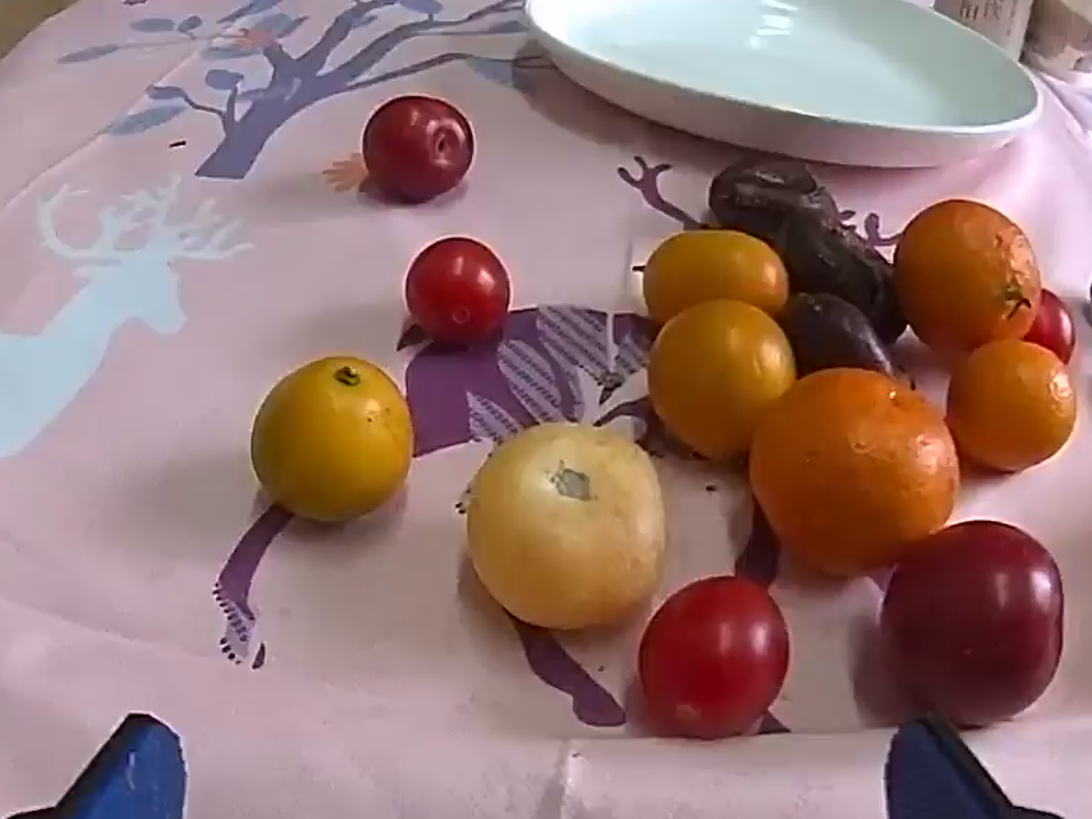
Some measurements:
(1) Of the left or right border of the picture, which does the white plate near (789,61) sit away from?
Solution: Left.
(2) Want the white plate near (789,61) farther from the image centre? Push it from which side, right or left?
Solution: Left.
